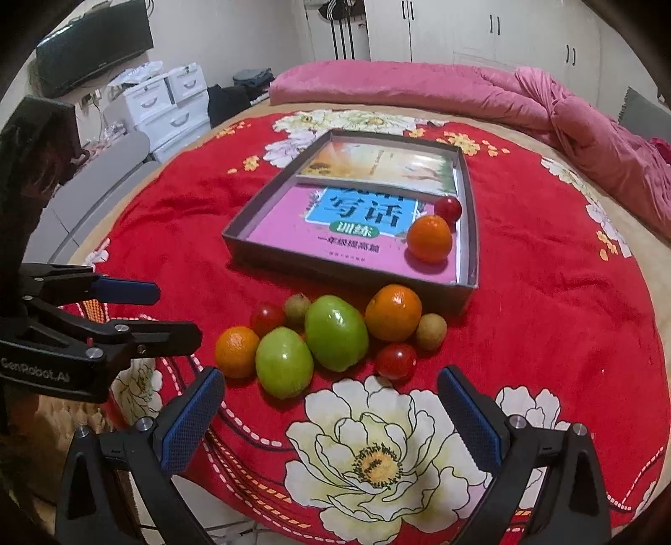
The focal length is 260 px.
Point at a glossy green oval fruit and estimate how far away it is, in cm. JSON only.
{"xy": [284, 368], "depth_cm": 15.9}
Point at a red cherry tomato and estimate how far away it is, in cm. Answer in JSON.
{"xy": [395, 360], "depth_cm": 16.5}
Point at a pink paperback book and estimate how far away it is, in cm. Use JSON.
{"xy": [293, 226], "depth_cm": 26.6}
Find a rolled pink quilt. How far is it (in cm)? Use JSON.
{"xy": [419, 85], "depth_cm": 52.5}
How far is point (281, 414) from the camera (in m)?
0.161
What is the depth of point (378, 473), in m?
0.129
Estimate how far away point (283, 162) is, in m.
0.359
